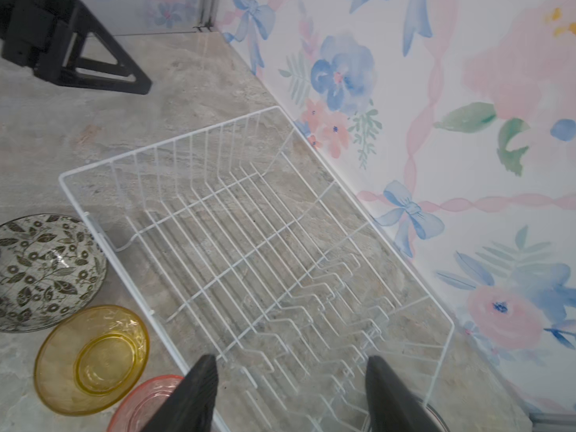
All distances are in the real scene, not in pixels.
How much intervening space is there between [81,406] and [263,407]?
203mm

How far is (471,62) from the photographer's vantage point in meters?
0.416

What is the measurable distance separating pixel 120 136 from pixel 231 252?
0.257 meters

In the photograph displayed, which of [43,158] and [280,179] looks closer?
[43,158]

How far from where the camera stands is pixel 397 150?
54.4cm

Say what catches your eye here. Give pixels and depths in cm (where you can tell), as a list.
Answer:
- white wire dish rack (244, 245)
- leafy bowl (28, 271): 30.6 cm

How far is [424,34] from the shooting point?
1.444ft

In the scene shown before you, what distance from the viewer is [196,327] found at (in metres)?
0.359

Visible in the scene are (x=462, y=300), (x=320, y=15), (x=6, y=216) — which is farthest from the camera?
(x=462, y=300)

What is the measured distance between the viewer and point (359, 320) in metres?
0.473

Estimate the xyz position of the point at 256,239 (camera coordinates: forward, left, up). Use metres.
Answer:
(0.459, 0.056, -0.038)

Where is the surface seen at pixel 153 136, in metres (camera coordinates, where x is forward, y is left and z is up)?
(0.467, 0.236, 0.131)

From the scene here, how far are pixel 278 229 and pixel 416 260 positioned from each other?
0.350 m

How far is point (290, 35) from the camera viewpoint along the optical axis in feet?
1.947

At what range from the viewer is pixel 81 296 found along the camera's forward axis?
0.310m

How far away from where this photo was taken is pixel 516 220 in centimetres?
46.0

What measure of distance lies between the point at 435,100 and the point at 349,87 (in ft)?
0.560

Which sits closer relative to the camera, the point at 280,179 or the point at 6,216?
the point at 6,216
